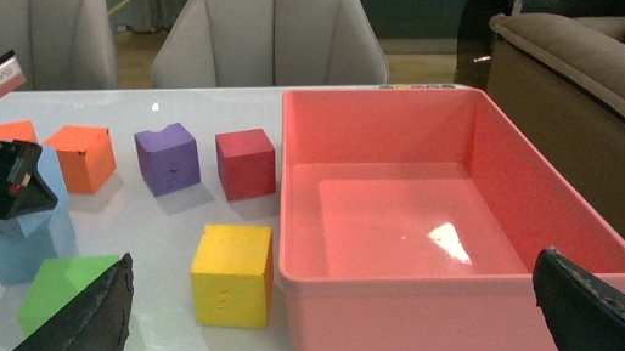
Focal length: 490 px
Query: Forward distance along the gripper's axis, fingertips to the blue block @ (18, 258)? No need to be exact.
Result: about 0.26 meters
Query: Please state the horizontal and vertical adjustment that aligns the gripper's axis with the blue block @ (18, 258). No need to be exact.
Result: left by 0.24 meters and down by 0.23 meters
